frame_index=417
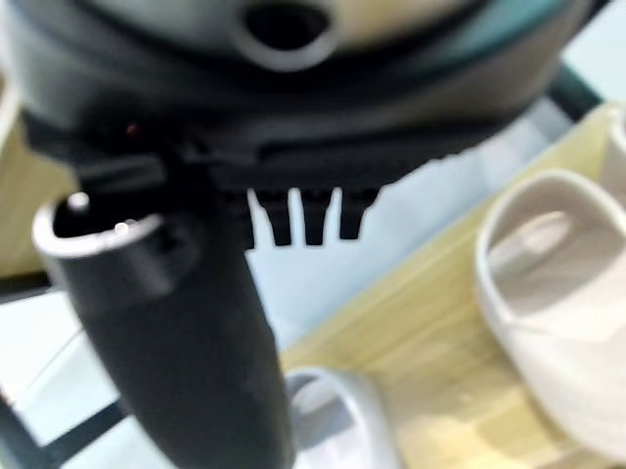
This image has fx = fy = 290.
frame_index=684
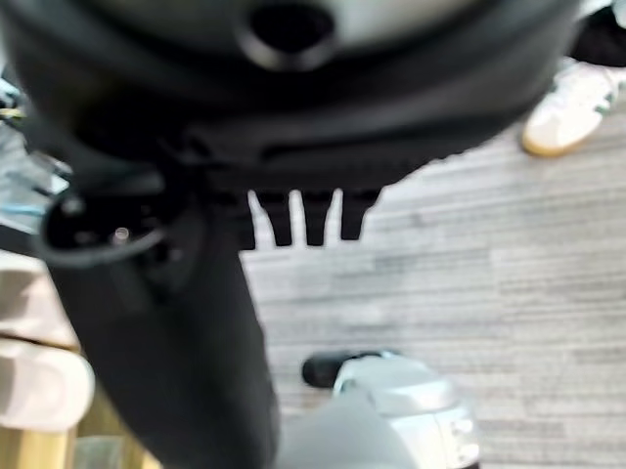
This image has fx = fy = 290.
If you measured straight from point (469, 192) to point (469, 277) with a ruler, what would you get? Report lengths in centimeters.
Going straight from point (469, 192) to point (469, 277) covers 16.5 centimetres.
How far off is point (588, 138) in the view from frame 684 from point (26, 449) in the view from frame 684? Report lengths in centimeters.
The distance of point (26, 449) in the view from frame 684 from point (588, 138) in the view from frame 684 is about 98.6 centimetres.
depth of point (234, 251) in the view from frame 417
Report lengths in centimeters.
In camera coordinates, point (234, 251) in the view from frame 417 has a depth of 6.8 centimetres.
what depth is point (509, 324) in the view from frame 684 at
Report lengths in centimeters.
The depth of point (509, 324) in the view from frame 684 is 49.4 centimetres.
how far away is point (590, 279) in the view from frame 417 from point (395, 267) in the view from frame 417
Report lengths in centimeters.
The actual distance between point (395, 267) in the view from frame 417 and point (590, 279) in the view from frame 417 is close to 19.2 centimetres.
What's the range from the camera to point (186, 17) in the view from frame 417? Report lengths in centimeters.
Seen from the camera, point (186, 17) in the view from frame 417 lies at a depth of 3.9 centimetres.
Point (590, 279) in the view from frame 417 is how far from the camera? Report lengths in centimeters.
The camera sees point (590, 279) in the view from frame 417 at a depth of 15.5 centimetres.
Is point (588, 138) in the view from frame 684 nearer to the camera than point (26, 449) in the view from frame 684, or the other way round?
Point (26, 449) in the view from frame 684 and point (588, 138) in the view from frame 684 differ in depth, and the closer of them is point (26, 449) in the view from frame 684.
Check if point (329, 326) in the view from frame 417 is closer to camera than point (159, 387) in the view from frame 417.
No.
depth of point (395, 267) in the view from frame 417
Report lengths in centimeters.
The camera sees point (395, 267) in the view from frame 417 at a depth of 34.0 centimetres.
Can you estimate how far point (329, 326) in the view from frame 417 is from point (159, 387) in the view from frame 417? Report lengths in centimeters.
In the real scene, point (159, 387) in the view from frame 417 and point (329, 326) in the view from frame 417 are separated by 32.8 centimetres, point to point.
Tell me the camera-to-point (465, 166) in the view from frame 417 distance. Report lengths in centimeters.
Relative to the camera, point (465, 166) in the view from frame 417 sits at a depth of 33.1 centimetres.
